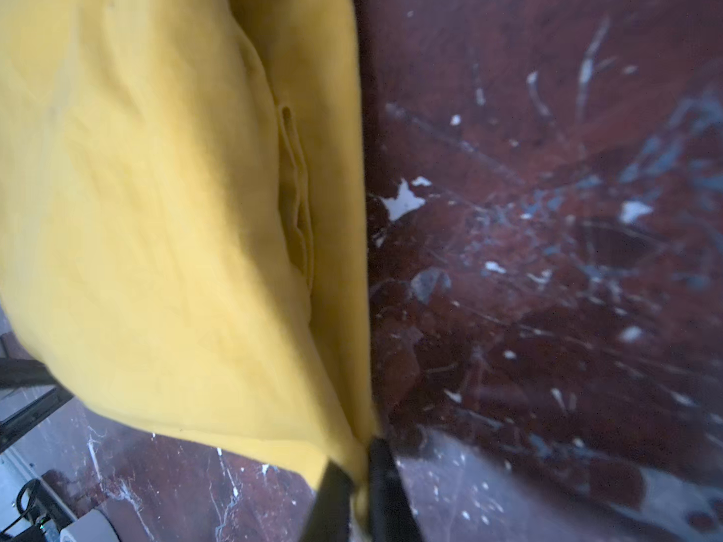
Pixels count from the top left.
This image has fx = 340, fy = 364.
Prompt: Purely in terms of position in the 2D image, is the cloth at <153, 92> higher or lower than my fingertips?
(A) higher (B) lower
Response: A

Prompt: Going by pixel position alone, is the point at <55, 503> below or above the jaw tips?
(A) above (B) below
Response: B

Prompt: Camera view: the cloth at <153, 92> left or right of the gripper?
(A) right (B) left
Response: B

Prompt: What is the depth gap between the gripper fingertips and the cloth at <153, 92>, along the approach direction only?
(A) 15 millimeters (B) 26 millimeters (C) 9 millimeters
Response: B

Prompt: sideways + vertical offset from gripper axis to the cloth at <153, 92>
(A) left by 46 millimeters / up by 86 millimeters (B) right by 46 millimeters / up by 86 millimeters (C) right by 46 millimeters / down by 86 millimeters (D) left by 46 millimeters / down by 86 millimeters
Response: A

